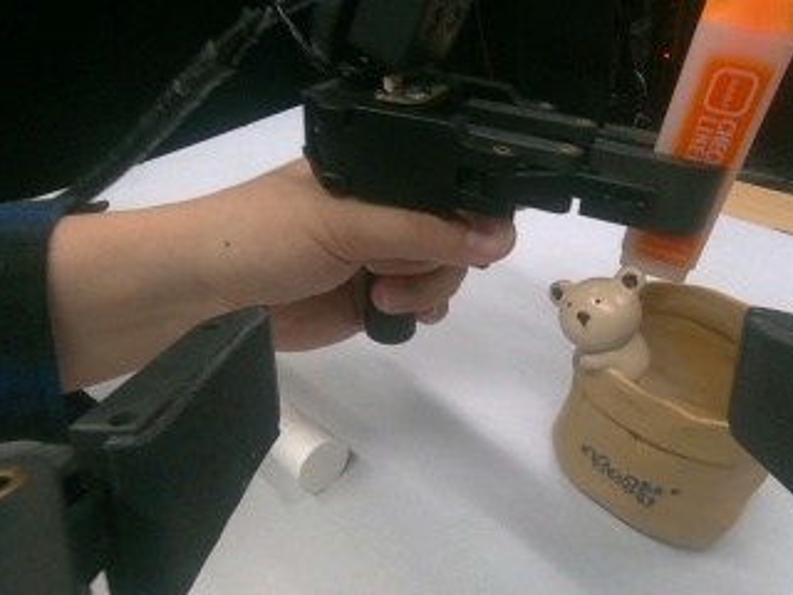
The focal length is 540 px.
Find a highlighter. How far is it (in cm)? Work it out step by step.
Pixel: (714, 137)
Endpoints: (668, 109), (750, 146)
Span in pixels = √((750 - 668)² + (146 - 109)²) = 90 px
Actual span ≈ 2.6 cm
Distance = focal length × actual span / span in pixels = 540 × 2.6 / 90 = 15.6 cm
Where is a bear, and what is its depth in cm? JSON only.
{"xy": [598, 326], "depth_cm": 17.7}
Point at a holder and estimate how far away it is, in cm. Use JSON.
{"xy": [648, 457], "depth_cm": 18.6}
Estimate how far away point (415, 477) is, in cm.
24.6
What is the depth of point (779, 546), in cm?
20.8
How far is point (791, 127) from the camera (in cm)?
161.2
